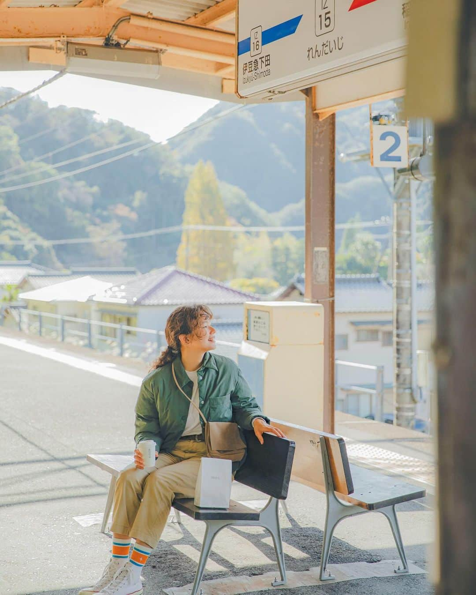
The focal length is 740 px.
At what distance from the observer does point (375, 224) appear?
45.9 metres

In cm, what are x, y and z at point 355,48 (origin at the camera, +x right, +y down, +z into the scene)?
(54, -116, 343)

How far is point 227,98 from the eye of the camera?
6.86 metres

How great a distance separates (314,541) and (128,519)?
4.35ft

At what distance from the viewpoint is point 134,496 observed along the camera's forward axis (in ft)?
11.0

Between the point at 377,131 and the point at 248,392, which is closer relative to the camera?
the point at 248,392

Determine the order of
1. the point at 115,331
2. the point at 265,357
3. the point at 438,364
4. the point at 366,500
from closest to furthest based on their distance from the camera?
the point at 438,364 < the point at 366,500 < the point at 265,357 < the point at 115,331

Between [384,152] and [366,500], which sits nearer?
[366,500]

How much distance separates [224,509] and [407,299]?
894 cm

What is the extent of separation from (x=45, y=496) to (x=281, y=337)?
2002 millimetres

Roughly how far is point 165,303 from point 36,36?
25317 mm

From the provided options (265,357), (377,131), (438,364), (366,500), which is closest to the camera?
(438,364)

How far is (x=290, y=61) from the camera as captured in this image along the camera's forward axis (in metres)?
3.81

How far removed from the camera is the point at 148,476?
3383 millimetres

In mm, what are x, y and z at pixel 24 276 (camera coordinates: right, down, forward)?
(-14874, -1461, 51562)

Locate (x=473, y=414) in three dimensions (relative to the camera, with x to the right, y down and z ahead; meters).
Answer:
(0.24, 0.12, 0.74)

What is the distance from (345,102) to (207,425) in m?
3.08

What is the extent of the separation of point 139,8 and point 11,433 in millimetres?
4070

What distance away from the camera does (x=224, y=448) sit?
11.9 ft

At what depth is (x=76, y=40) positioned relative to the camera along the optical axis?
5621 mm

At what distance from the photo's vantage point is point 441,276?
0.76m

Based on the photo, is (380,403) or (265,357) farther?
(380,403)

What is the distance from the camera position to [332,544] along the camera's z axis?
413 cm
